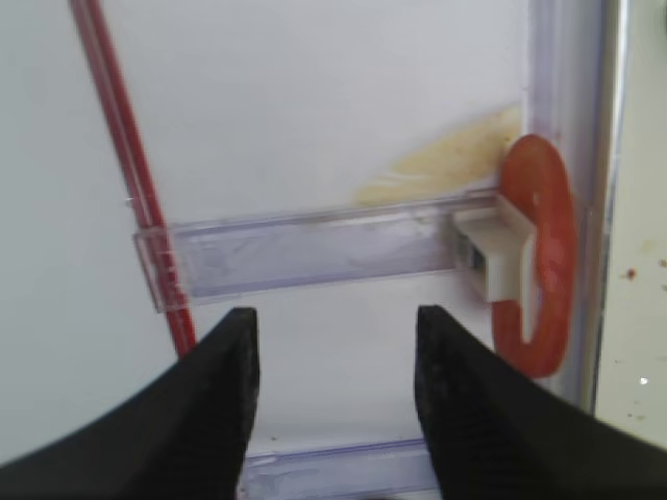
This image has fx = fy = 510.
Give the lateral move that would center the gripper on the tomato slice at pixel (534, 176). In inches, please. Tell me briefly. Probably 2.7 inches right.
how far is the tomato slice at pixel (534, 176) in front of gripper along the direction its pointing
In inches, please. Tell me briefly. It's 2.8 inches.
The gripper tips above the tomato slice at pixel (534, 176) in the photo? No.
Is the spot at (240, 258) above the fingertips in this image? Yes.
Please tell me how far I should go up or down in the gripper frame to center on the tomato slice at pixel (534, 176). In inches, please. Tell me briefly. Estimate: 0.8 inches up.
